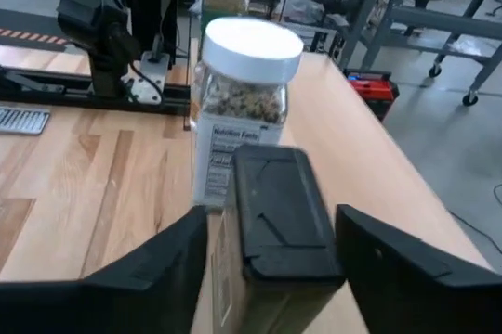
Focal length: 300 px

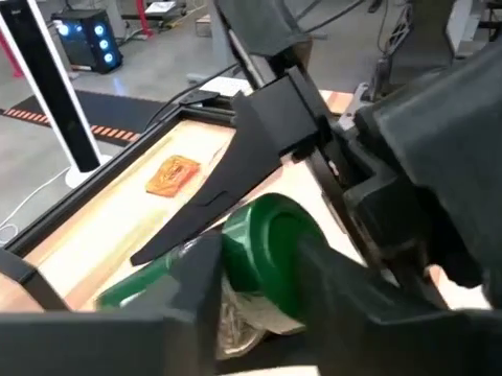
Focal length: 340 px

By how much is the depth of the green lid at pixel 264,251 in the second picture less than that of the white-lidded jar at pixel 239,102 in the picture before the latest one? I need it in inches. 2 in
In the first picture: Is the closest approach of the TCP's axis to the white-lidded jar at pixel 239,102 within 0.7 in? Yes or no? no
